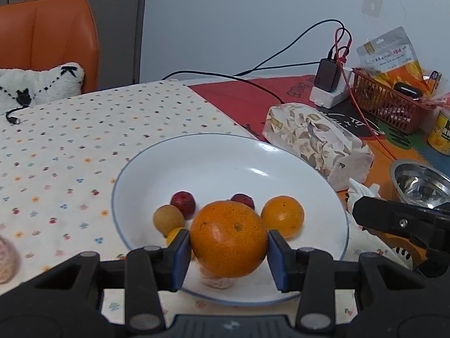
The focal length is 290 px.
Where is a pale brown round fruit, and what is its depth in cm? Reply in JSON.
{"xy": [168, 219], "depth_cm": 22.8}
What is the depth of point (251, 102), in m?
0.52
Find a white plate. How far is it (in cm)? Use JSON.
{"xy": [217, 156], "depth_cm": 31.9}
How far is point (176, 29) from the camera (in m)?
1.33
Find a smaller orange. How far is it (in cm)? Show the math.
Pixel: (282, 216)
Edges: (265, 204), (302, 226)
Size in the image = √((302 − 265)² + (226 − 204)²) = 43 px
Physical size ≈ 3.8 cm
Depth = focal length × physical size ÷ size in the image = 290 × 3.8 ÷ 43 = 25.6 cm
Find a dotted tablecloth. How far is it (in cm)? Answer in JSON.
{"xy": [37, 156], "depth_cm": 30.1}
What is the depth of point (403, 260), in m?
0.26
